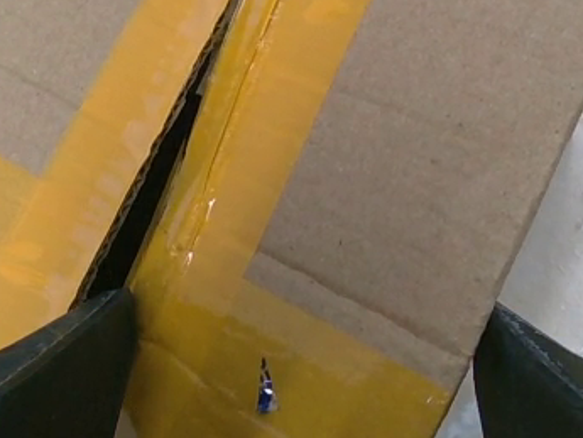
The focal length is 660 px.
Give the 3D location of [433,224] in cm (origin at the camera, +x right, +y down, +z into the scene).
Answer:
(2.7, 0.1, 12.3)

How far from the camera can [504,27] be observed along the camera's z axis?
12.3 cm

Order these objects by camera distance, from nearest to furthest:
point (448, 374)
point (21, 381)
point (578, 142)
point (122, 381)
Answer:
point (21, 381) → point (448, 374) → point (122, 381) → point (578, 142)

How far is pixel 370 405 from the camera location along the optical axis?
0.399ft

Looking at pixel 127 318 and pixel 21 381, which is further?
pixel 127 318

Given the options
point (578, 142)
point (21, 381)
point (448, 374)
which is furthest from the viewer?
point (578, 142)

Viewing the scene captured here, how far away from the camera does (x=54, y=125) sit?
5.86 inches

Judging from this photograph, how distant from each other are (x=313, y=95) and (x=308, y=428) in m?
0.065

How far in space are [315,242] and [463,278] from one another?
29 mm

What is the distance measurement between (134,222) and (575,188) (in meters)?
0.208

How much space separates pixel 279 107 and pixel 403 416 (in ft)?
0.213

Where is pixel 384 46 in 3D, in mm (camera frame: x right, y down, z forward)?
(19, -34, 130)

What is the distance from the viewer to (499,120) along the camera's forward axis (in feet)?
0.399

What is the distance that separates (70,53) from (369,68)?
2.69 inches

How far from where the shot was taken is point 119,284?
14.6 cm

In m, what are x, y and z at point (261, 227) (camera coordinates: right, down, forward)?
(-0.006, 0.002, 0.133)

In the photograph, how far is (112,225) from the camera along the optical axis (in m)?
0.143

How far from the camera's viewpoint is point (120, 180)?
143 millimetres

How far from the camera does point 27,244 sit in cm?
14.7

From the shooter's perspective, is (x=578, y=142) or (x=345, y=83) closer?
(x=345, y=83)

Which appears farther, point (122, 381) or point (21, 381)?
point (122, 381)

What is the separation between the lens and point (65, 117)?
0.148 metres

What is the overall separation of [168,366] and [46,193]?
4.7 centimetres
